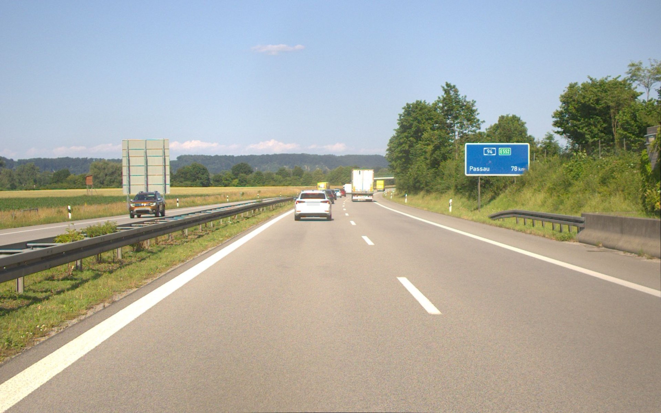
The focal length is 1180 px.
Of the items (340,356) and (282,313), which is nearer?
(340,356)

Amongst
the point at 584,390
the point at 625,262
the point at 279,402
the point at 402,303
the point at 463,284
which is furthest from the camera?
the point at 625,262

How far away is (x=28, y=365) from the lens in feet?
32.5

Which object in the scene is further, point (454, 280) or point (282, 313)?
point (454, 280)

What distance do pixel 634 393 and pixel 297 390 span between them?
251 cm

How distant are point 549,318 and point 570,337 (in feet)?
5.73

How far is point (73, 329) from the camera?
41.5 feet

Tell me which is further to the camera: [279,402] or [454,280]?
[454,280]

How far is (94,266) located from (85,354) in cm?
1010

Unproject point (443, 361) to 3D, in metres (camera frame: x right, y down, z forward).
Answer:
(1.01, 1.39, 10.36)

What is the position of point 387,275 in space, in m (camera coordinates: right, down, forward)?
(1.00, 1.24, 20.03)

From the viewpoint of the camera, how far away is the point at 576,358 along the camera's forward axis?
420 inches

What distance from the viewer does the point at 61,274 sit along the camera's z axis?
63.1 ft

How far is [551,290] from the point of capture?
57.8ft

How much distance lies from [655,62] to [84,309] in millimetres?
45324

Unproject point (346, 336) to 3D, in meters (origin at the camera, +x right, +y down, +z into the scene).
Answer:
(0.19, 1.36, 12.08)

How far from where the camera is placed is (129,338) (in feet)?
38.5

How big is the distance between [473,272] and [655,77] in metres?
37.0

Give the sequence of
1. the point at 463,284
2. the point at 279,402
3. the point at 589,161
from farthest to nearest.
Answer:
the point at 589,161
the point at 463,284
the point at 279,402

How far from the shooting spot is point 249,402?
837 centimetres

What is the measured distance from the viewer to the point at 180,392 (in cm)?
872

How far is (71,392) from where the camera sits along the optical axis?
8668 mm

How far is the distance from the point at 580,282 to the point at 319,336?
8.41 metres
